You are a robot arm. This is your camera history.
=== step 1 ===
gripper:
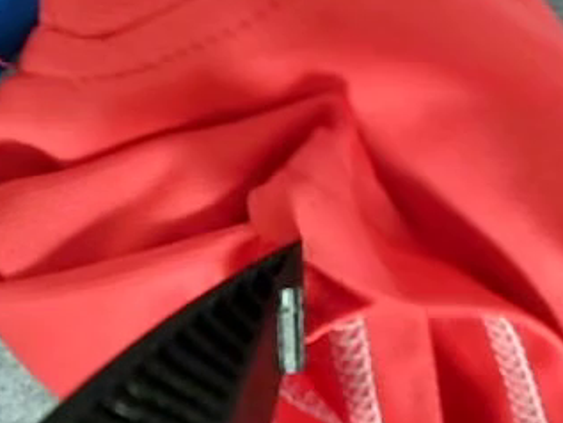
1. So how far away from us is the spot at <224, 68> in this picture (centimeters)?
12.8 centimeters
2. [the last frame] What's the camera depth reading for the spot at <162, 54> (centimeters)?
12.8 centimeters
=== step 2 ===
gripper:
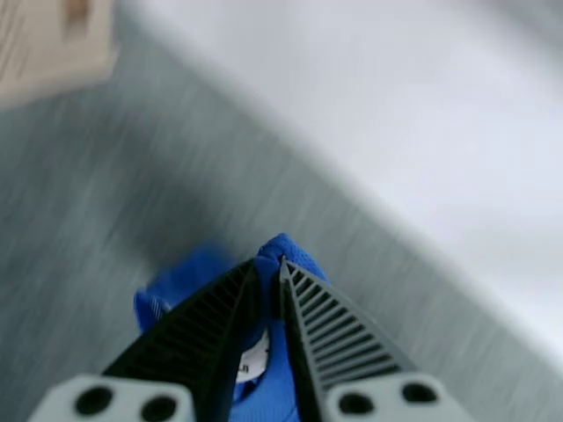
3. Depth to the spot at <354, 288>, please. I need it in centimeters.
35.7 centimeters
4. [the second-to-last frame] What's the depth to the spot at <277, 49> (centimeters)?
12.7 centimeters
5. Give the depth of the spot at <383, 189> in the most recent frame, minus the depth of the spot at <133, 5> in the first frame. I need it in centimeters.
27.8 centimeters
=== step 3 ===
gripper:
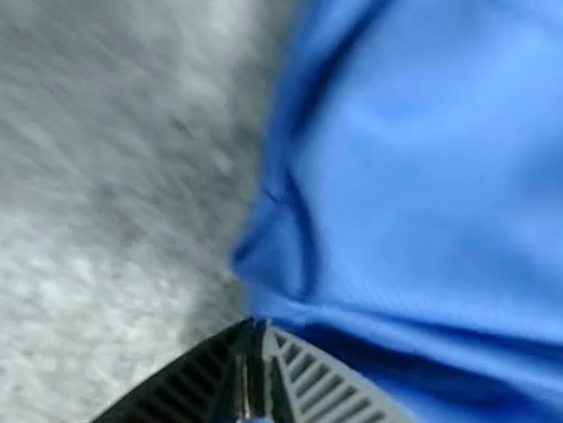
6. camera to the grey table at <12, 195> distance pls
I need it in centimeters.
12.5 centimeters
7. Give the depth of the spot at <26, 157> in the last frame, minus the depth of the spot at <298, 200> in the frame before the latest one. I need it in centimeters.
-25.2 centimeters
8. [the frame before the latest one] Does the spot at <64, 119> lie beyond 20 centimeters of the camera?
yes
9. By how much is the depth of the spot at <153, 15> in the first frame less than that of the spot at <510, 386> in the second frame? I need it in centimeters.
25.4 centimeters
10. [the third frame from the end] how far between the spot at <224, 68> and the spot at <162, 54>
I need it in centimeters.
1.0 centimeters
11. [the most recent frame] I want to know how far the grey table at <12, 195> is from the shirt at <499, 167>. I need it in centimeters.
9.7 centimeters
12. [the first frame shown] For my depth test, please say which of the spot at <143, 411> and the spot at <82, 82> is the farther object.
the spot at <82, 82>
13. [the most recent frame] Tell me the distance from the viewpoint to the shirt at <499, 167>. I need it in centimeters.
12.0 centimeters
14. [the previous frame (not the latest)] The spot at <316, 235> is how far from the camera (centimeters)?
36.7 centimeters
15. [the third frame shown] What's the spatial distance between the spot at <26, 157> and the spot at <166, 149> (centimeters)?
2.8 centimeters
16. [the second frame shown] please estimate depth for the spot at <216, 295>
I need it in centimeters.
11.4 centimeters
